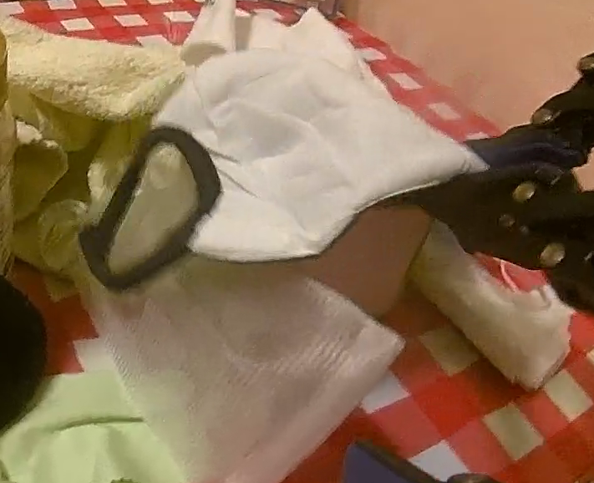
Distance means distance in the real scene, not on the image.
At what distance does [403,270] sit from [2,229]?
0.593ft

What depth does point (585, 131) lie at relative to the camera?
204 mm

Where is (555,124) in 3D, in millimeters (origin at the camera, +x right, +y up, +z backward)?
(94, 42, -208)

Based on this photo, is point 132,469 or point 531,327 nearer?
point 132,469

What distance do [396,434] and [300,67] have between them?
0.526 feet

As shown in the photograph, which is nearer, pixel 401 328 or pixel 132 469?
pixel 132 469

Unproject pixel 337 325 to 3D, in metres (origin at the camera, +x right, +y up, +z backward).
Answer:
(0.014, -0.027, -0.201)

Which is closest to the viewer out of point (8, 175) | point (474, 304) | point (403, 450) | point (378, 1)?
point (8, 175)

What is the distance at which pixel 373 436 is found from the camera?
0.863 feet

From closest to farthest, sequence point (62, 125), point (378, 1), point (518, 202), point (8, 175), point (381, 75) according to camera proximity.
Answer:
point (518, 202) → point (8, 175) → point (62, 125) → point (381, 75) → point (378, 1)

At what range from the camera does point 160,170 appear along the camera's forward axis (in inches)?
8.28

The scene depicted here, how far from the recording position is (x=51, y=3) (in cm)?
55.9

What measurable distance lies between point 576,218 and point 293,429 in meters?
0.114

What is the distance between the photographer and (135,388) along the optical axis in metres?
0.240

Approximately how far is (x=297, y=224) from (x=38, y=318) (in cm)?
11.1

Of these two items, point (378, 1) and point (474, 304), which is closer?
point (474, 304)

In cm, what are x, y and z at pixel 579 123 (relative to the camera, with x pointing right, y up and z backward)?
(10.2, 4.2, -20.3)

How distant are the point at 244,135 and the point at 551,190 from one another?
0.104 m

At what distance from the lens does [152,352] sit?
0.757ft

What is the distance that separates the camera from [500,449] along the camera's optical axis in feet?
0.907

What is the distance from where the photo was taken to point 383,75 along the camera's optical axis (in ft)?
1.937

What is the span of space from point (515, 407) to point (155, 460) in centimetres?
18.4

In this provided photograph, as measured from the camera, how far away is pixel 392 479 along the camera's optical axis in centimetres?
11.5
